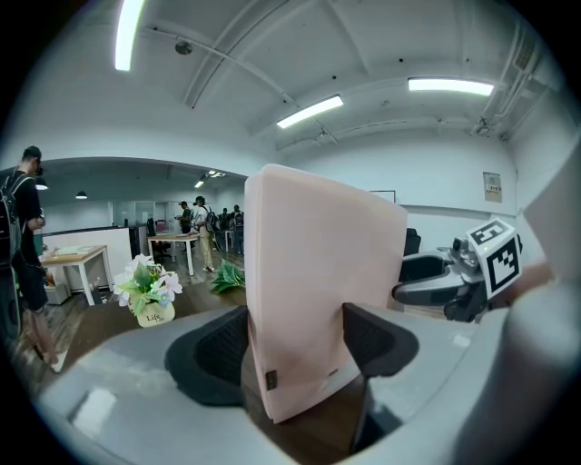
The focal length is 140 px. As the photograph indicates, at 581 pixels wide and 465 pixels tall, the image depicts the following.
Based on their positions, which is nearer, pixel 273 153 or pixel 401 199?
pixel 401 199

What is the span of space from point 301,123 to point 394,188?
7.739ft

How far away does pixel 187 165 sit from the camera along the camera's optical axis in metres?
2.035

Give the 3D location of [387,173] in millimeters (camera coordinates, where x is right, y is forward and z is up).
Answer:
(1844, 2293, 1296)

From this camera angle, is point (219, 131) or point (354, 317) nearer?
point (354, 317)

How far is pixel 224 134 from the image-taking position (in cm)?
236.4

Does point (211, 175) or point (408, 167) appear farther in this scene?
point (211, 175)

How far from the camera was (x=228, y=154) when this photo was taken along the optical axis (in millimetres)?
2523

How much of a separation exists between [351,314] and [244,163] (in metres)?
3.512

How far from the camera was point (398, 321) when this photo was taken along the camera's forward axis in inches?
1.84

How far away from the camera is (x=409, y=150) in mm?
1940

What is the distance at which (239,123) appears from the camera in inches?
99.81

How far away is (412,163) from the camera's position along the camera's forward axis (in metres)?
1.965

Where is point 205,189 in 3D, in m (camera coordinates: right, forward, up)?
(-3.638, 4.858, 1.976)

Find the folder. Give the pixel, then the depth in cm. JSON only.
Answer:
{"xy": [318, 290], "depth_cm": 7.5}

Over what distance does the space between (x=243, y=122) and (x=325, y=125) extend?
1.863 meters

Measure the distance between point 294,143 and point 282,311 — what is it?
384.7cm

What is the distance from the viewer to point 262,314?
6.4cm
